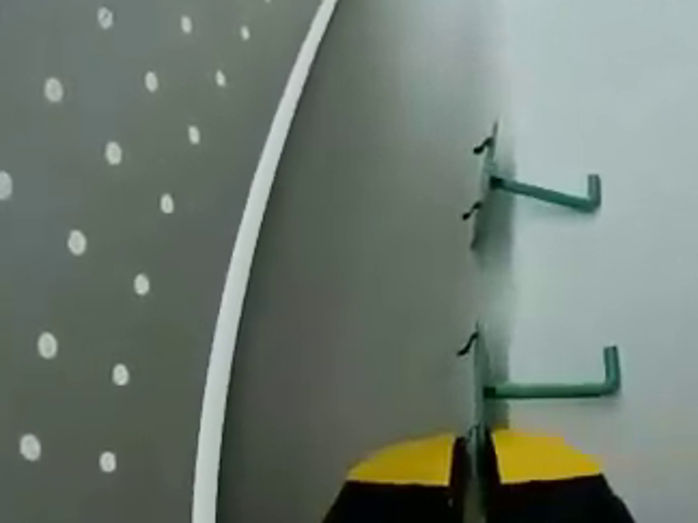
1. In this picture, how far from the camera is the spot at 261,515, in centimetres? No need to be exact.
13
2. What is the depth separation between the spot at 162,18 and the spot at 263,302, the farther of the two, in centimetres? No need to be exact.
5
3. I'd like to know which is nearer the camera: the spot at 354,9 or the spot at 190,252.
spot at 190,252
4. Depth check: is the spot at 395,336 in front of the spot at 671,422 from the camera's point of view? Write 1 for yes and 0 for no.
0
